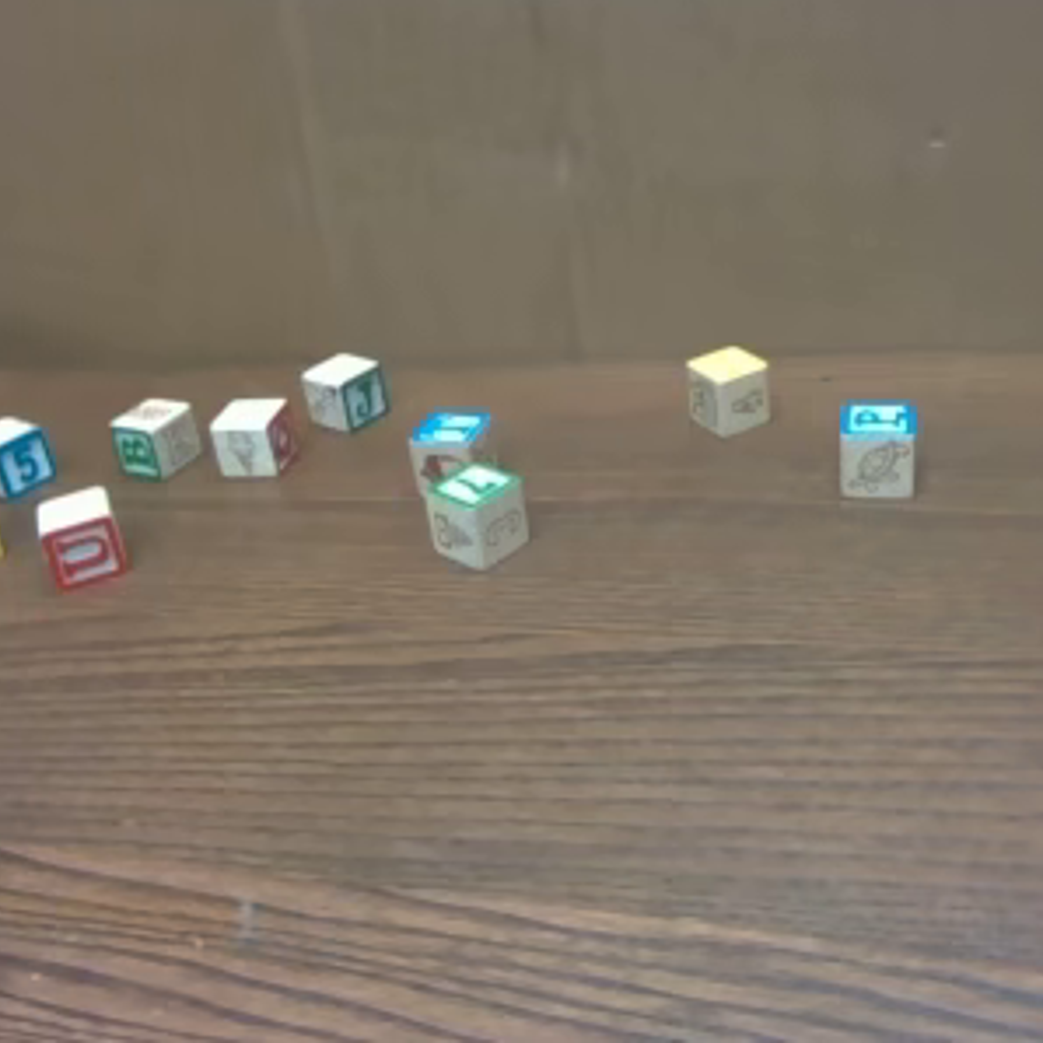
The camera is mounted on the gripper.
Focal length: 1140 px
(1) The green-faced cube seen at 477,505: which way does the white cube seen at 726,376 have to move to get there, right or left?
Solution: left
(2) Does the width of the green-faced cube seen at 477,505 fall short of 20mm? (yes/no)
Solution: no
